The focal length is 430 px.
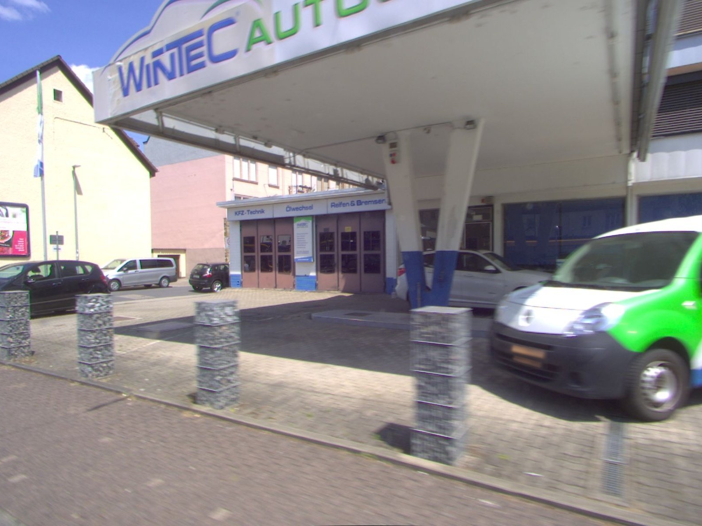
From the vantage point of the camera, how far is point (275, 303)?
572 inches

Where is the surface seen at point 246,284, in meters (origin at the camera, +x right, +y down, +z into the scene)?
(-5.06, 0.99, 21.10)

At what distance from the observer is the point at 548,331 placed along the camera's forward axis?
386 cm

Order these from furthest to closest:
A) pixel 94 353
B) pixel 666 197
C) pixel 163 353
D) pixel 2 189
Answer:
pixel 2 189 → pixel 666 197 → pixel 163 353 → pixel 94 353

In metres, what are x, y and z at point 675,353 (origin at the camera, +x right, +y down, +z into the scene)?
(2.76, 0.74, 3.55)

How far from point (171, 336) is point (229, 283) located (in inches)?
660

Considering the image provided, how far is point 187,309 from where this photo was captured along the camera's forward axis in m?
12.8

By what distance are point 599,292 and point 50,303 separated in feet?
44.0

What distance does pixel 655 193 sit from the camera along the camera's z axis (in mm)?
11403

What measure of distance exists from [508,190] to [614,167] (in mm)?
2796

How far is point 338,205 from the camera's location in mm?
17715

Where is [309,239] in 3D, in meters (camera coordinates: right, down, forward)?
(-1.80, -0.95, 18.77)

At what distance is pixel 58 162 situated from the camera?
86.0 ft

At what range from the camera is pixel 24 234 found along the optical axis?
2472cm

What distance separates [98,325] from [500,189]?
11142 mm

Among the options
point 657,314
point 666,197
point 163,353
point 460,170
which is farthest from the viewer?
point 666,197

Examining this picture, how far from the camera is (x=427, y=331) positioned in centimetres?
825

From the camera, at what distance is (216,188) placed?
37.4 m

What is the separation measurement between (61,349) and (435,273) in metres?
7.91

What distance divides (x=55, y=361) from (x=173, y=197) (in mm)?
36871

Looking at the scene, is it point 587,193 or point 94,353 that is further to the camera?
point 587,193

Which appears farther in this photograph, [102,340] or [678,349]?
[102,340]
